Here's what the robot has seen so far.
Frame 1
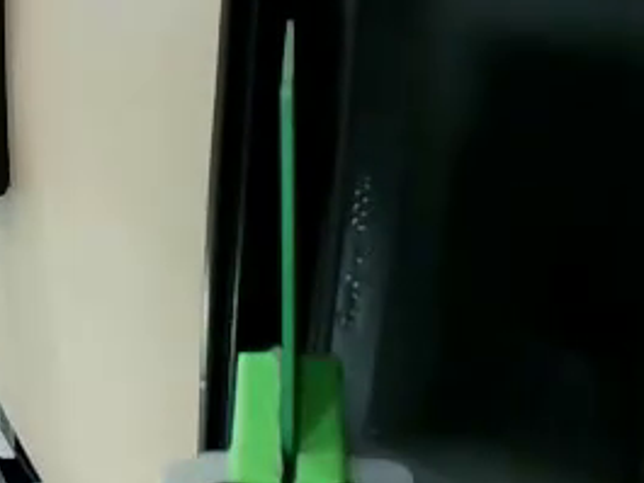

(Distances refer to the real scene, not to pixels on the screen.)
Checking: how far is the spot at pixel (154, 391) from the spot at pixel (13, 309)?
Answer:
27.2 cm
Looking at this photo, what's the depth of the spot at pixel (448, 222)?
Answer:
19.4 cm
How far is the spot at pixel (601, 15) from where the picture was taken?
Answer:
15.0 cm
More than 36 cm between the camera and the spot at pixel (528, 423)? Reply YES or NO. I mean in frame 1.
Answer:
NO
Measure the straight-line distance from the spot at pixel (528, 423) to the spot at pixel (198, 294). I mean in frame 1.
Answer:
16.6 cm
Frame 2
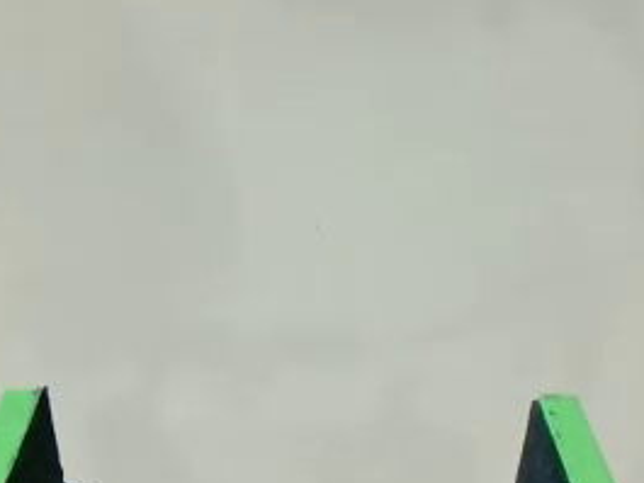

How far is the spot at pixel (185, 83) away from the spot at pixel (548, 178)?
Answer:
13.9 cm
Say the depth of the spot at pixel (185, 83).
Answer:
31.8 cm
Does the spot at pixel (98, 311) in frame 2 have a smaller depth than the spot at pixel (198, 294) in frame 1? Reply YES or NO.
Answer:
NO
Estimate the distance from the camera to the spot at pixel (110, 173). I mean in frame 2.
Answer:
35.3 cm
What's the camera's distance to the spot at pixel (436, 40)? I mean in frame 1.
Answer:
18.9 cm
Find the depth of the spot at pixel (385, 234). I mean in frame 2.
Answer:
29.6 cm
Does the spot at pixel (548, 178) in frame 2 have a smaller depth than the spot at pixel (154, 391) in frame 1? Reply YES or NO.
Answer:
YES
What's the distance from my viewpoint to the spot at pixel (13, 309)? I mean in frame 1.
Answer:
60.0 cm
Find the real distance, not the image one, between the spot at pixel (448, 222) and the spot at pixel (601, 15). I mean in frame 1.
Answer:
6.2 cm
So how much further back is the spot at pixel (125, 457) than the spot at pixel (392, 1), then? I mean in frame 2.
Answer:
14.4 cm
